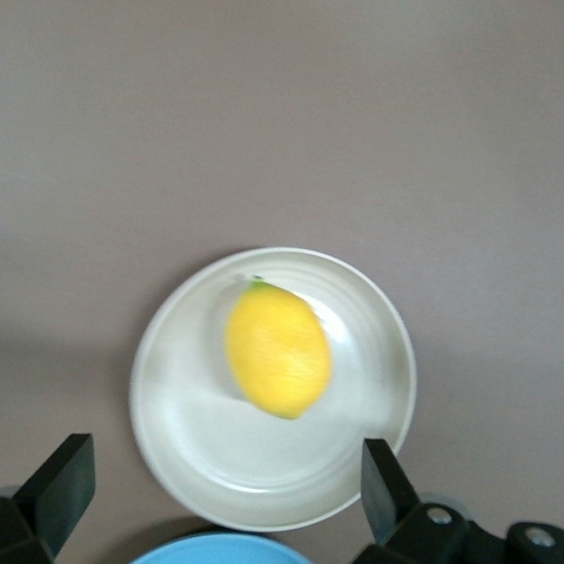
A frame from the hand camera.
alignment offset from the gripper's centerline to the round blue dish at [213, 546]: Left 1.9 cm, down 12.0 cm
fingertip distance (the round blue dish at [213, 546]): 17.2 cm
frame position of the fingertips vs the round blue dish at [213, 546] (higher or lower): Higher
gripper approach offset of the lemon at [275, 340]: 9.5 cm
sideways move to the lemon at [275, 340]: Right 2.0 cm
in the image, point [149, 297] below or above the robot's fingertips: Above
